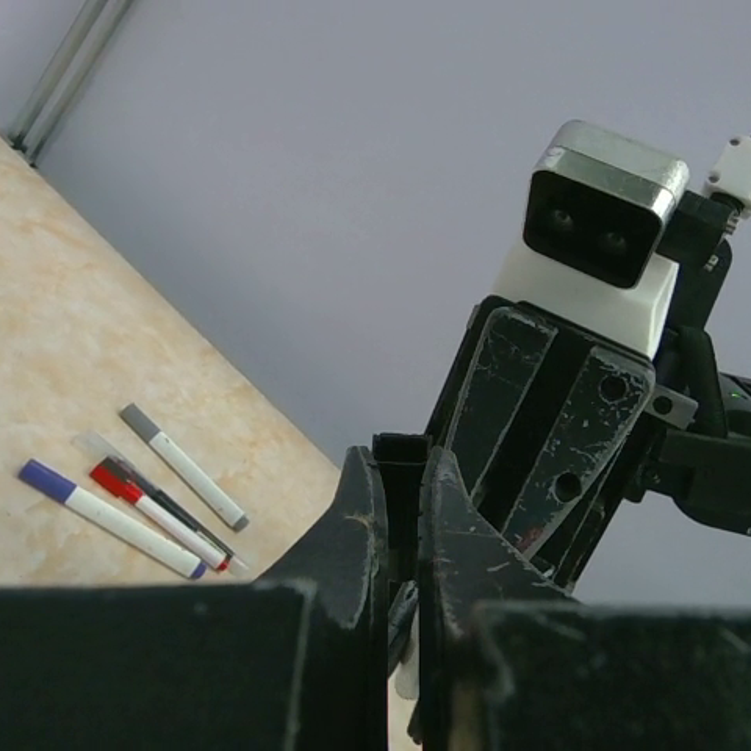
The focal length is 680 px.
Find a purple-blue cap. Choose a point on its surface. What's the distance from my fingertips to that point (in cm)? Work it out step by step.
Where the fingertips would meet: pixel (406, 464), depth ~ 14.9 cm
Purple-blue cap: pixel (38, 476), depth ~ 38.8 cm
Forward = object depth - fingertip depth = 38.8 - 14.9 = 23.9 cm
Right of the fingertips ~ -21.3 cm
Down from the fingertips ~ 3.9 cm
Straight-line distance = sqrt(forward**2 + right**2 + down**2) = sqrt(23.9**2 + (-21.3)**2 + 3.9**2) = 32.3 cm
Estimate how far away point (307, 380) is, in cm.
73.6
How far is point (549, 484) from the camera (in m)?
0.203
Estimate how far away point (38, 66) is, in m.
0.709
